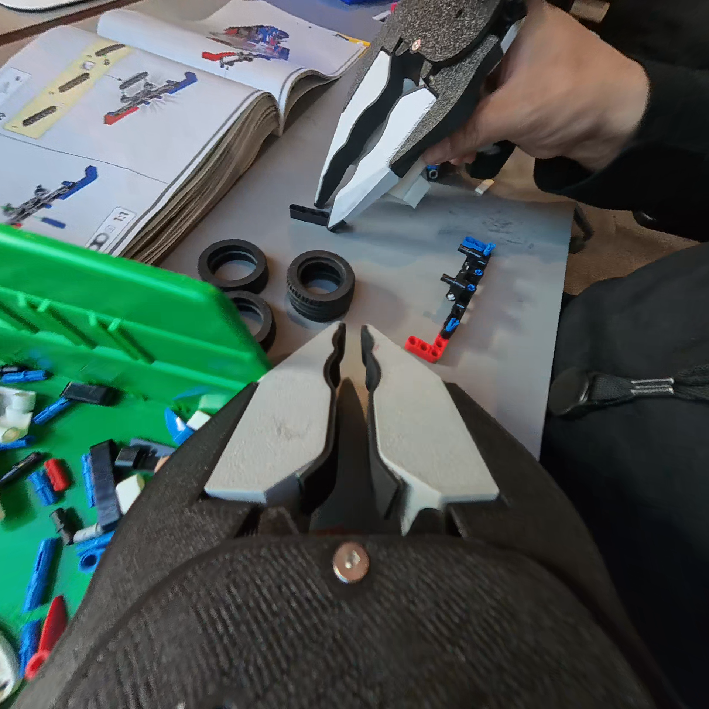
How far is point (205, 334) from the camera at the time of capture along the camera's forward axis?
9.1cm

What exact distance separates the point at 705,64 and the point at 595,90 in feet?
4.09

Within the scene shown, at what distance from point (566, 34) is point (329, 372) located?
0.24 m

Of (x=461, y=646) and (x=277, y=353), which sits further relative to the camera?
(x=277, y=353)

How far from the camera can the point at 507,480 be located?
6.7 cm

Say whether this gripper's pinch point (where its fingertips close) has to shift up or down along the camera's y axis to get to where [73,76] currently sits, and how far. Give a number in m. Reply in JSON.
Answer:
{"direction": "up", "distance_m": 0.202}

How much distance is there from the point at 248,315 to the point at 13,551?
0.15 meters

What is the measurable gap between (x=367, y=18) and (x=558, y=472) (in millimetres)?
644

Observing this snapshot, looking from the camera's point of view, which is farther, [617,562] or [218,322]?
[617,562]

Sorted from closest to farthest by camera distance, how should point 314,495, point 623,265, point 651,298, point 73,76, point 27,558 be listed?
point 314,495
point 27,558
point 651,298
point 73,76
point 623,265

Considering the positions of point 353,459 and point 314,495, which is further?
point 353,459

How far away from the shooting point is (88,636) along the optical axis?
0.04 m

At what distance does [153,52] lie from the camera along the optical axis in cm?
27.6

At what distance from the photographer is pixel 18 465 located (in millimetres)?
133

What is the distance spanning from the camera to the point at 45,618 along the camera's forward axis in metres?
0.11

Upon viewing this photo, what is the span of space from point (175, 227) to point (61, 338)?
119 mm

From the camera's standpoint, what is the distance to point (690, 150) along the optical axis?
201 mm

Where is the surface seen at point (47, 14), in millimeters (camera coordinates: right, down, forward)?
(-347, -384, 336)

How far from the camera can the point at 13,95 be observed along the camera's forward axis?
8.79 inches

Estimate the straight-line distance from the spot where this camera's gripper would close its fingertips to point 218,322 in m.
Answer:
0.08

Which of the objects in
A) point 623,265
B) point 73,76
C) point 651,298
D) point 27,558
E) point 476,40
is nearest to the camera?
point 27,558

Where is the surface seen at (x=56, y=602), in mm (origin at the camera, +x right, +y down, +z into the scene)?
(-117, 98, 117)

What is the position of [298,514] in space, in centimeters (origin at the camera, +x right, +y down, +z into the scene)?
(-1.4, 3.9, 7.2)

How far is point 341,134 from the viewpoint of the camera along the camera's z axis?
21.3 cm

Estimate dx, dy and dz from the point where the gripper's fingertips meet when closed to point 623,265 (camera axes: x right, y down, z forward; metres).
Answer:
(1.181, -0.376, 1.151)

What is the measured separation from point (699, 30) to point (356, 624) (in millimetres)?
1533

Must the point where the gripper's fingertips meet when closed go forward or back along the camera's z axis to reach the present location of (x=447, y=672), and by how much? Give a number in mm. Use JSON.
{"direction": "back", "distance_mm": 113}
